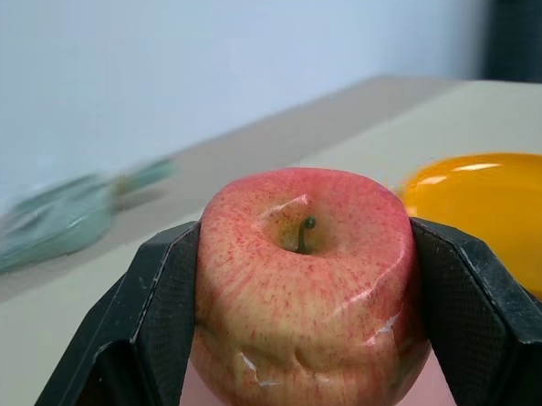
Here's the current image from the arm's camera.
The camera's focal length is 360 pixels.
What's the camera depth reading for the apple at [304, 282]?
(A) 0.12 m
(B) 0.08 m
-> B
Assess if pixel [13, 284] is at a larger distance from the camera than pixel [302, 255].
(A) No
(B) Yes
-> B
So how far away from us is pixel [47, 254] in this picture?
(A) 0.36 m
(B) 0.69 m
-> A
